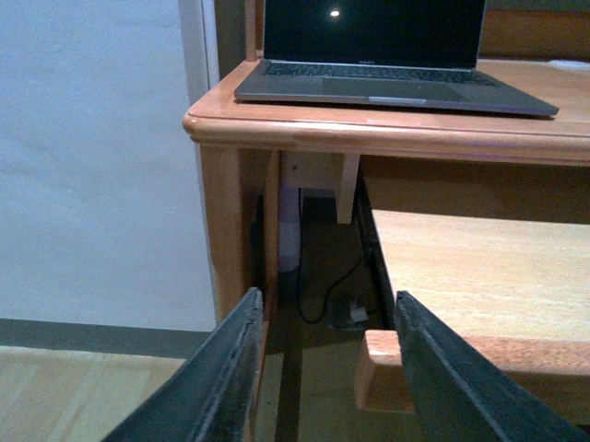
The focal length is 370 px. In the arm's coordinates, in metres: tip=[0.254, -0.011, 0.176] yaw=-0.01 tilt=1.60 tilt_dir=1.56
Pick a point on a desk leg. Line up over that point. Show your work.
Desk leg: pixel (234, 172)
Spot straight below the gripper: below the image
Gap right in the image ≈ -0.061 m
Gap up in the image ≈ 0.246 m
Image right, in the arm's axes = (cos(yaw), sin(yaw)) = (cos(-0.01), sin(-0.01)) = (1.000, -0.010)
Image up, in the arm's axes = (-sin(yaw), cos(yaw)) = (0.010, 1.000)
Move = gap right × image right + gap up × image up = -0.061 × (1.000, -0.010) + 0.246 × (0.010, 1.000) = (-0.059, 0.247) m
Goal = tip + move = (0.254, -0.011) + (-0.059, 0.247) = (0.195, 0.236) m
Length of the move = √((-0.059)² + 0.247²) = 0.254 m
Lined up to begin with (within 0.02 m)? 0.254 ≥ 0.02, so no
